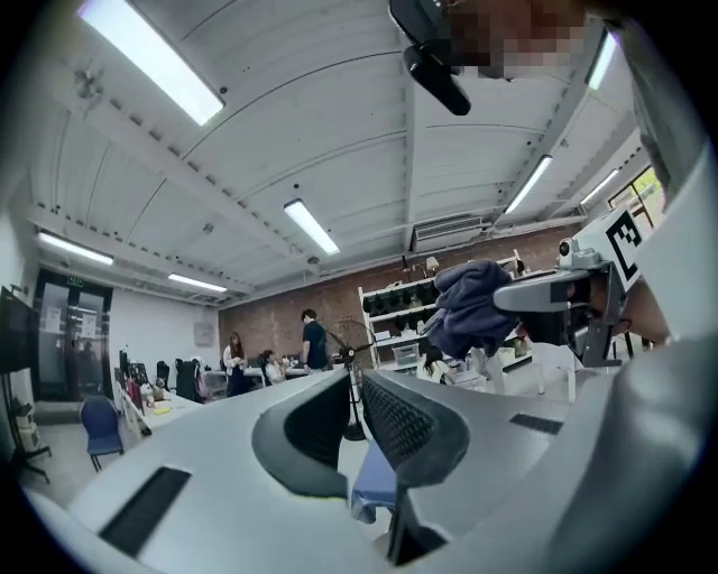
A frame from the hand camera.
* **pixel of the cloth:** x=471, y=303
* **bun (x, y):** Not visible.
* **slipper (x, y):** Not in the image.
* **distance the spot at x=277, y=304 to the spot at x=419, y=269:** 329 centimeters.
